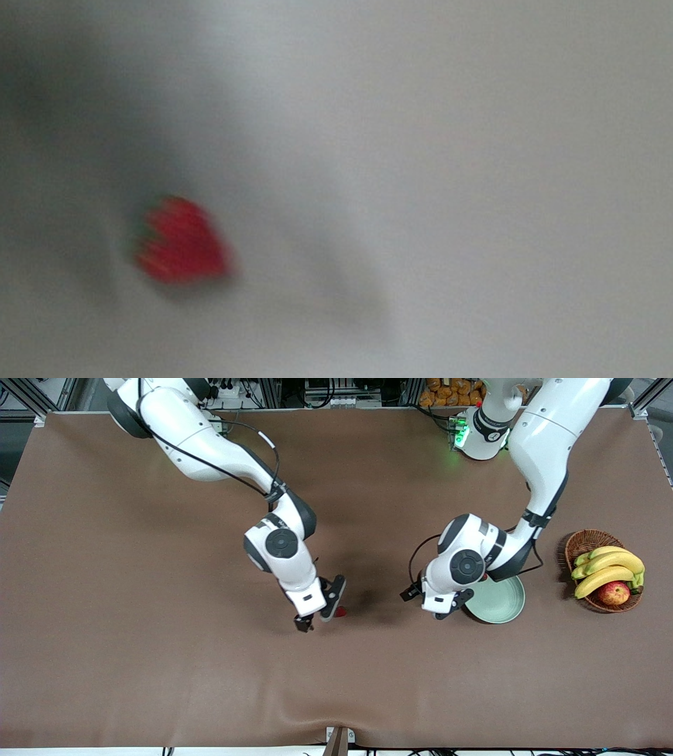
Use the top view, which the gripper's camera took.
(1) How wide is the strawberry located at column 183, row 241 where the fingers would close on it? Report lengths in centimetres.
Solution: 3.0 cm.
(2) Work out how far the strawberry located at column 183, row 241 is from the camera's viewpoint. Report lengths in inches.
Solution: 8.2 in.
